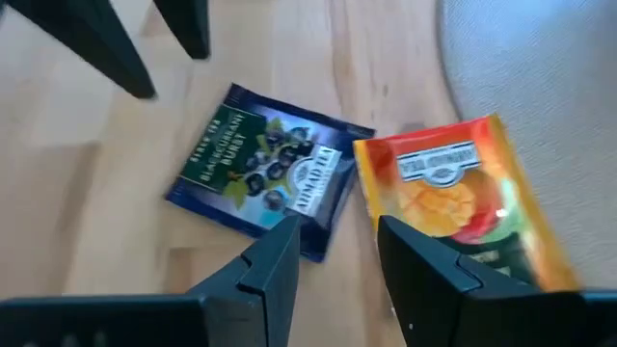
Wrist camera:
<question>If the orange sachet at (463, 202) is the target, which direction of camera turn would worsen the aim, left or right?</question>
<answer>left</answer>
<question>Is the list [the dark blue tea sachet at (259, 173), the orange sachet at (463, 202)] already sorted by image x from smallest to largest, with x growing rightward?</question>
<answer>yes</answer>
